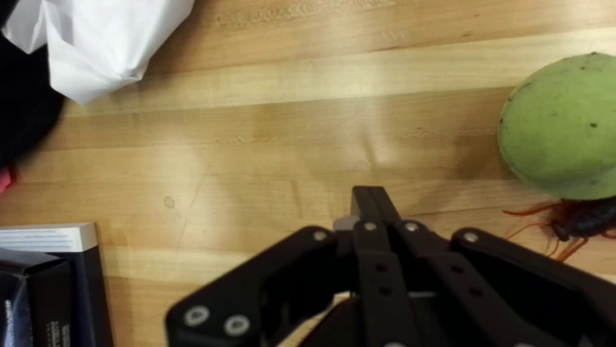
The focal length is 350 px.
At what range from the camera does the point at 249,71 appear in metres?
0.24

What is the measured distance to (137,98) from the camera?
266 mm

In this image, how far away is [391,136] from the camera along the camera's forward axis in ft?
0.71

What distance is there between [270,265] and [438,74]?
160mm

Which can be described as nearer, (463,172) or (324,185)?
(463,172)

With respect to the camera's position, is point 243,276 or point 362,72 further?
point 362,72

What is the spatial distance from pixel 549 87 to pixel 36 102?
1.084ft

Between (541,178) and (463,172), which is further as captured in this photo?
(463,172)

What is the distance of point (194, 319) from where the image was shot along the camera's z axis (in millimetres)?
82

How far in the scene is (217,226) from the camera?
26.0 cm

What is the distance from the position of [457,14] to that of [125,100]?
23.7 cm

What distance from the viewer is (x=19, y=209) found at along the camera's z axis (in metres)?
0.32

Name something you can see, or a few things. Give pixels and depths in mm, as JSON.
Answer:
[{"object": "round green ball", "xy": [563, 128], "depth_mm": 136}]

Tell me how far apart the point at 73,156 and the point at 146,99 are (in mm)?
86

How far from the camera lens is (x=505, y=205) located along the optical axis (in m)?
0.20

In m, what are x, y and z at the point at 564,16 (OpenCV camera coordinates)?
(0.135, -0.083, 0.186)

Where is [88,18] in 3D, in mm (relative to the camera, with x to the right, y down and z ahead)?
(-141, -100, 227)

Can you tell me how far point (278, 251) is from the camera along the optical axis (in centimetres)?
10.9
